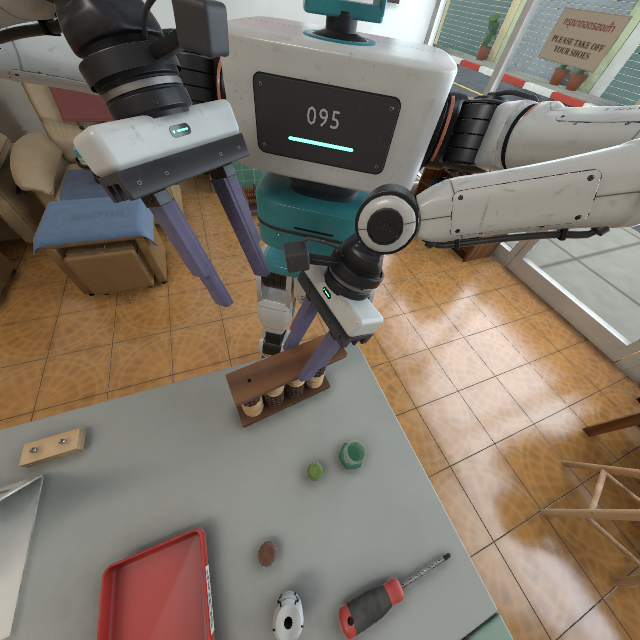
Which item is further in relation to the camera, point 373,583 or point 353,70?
point 373,583

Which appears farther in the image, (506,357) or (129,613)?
(506,357)

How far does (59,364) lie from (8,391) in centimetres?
21.0

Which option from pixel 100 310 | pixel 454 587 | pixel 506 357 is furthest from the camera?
pixel 506 357

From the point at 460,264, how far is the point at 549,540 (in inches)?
72.35

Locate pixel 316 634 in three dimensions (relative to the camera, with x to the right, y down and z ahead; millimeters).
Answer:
(-5, 447, 361)

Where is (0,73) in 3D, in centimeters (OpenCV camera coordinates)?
(-38.2, -29.5, 30.4)

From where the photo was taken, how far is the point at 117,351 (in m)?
1.42

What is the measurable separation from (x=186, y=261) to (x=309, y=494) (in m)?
0.44

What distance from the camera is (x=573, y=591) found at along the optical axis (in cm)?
101.8

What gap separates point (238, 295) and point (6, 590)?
1.51m

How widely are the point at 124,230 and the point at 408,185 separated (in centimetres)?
156.5

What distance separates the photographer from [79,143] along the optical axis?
188mm

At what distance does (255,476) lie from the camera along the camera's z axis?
18.34 inches

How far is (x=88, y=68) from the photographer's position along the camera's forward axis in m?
0.18

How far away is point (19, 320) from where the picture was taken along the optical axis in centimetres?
147.3

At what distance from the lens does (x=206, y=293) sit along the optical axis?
1735 mm

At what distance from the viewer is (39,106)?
1656mm

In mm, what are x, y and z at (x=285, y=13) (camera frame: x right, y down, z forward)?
(-276, -2450, 2032)

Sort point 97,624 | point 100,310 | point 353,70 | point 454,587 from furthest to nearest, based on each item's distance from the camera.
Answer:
point 100,310
point 454,587
point 97,624
point 353,70

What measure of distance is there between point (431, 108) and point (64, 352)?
1.92 meters

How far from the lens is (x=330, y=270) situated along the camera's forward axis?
304 millimetres

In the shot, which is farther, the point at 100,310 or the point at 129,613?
the point at 100,310
